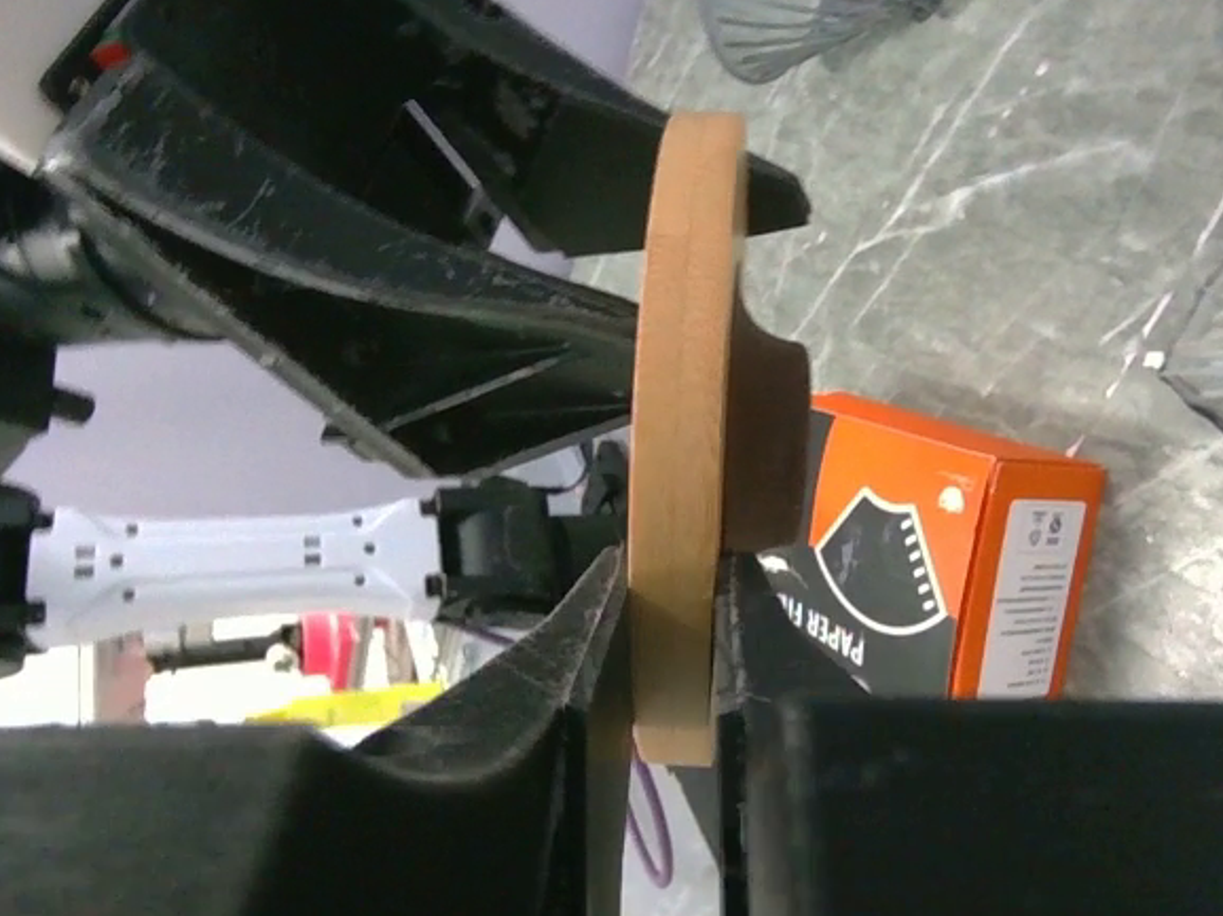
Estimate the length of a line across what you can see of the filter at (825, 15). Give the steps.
Physical size ~ 10.3 cm
Endpoints: (703, 15), (929, 15)
Size in the image = 929 - 703 = 226 px
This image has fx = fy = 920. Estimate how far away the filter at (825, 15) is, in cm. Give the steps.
Distance from the camera = focal length * physical size / size in the image = 920 * 10.3 / 226 = 41.9 cm
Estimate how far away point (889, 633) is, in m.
0.337
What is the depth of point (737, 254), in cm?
13.2
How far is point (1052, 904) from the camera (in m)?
0.029
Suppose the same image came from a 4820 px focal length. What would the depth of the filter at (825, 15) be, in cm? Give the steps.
Distance from the camera = focal length * physical size / size in the image = 4820 * 10.3 / 226 = 219.7 cm
